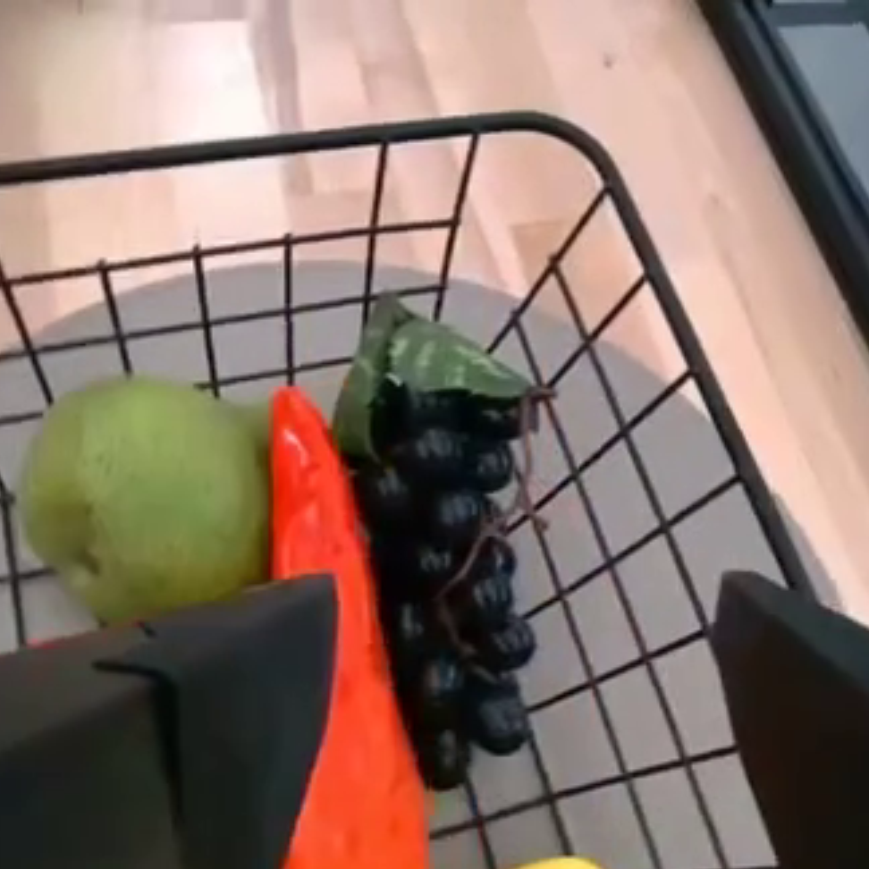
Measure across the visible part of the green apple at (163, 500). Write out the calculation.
True size ≈ 6.9 cm
Opposite edges: (20, 500), (269, 500)
Apparent size = 269 − 20 = 249 px
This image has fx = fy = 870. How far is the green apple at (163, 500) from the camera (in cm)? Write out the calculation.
Distance from the camera = focal length × true size / apparent size = 870 × 6.9 / 249 = 24.1 cm
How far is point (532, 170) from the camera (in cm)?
39.3
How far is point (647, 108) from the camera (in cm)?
42.1
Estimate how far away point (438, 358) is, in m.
0.25
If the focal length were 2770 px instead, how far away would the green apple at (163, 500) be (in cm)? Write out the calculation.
Distance from the camera = focal length × true size / apparent size = 2770 × 6.9 / 249 = 76.8 cm
